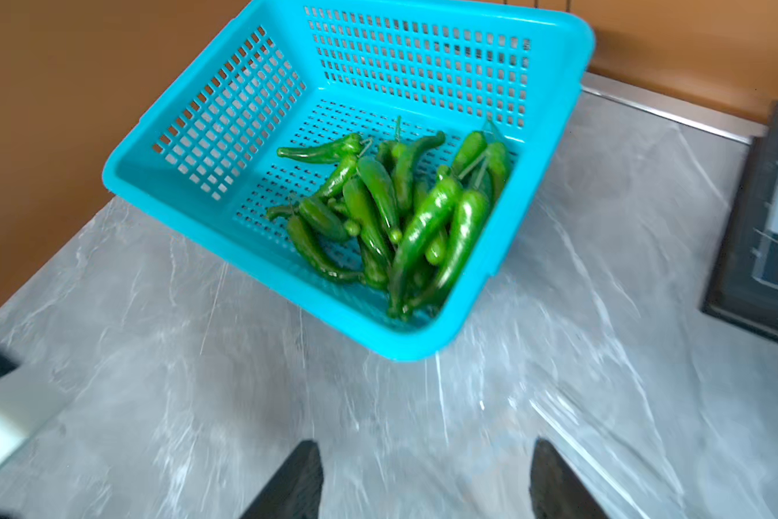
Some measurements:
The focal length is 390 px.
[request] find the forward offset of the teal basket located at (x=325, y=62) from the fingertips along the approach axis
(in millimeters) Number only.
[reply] 427
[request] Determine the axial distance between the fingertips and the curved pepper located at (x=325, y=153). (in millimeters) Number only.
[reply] 336
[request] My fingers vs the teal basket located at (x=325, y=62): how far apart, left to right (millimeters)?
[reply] left by 118
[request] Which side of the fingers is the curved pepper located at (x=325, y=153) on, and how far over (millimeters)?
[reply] left by 105
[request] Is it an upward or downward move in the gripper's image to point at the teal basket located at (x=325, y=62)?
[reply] up
